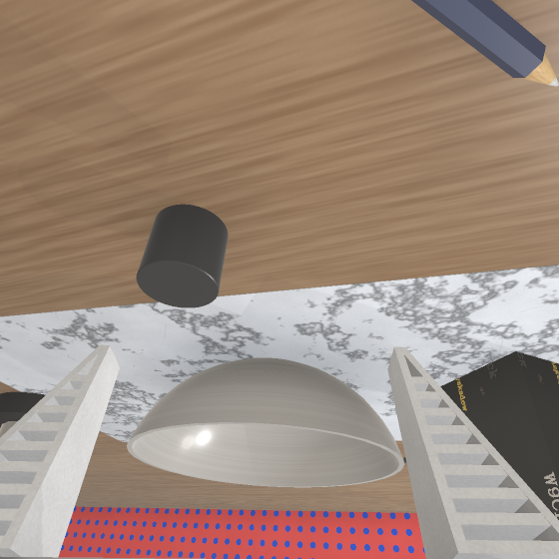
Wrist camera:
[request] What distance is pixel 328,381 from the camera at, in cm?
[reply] 22.9 cm
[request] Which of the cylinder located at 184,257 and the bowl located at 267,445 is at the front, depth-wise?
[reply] the cylinder
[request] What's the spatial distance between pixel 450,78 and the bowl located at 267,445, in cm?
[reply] 30.0 cm
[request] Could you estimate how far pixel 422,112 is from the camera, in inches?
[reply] 4.7 in
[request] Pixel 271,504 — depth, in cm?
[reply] 83.9 cm
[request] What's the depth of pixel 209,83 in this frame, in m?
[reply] 0.115 m
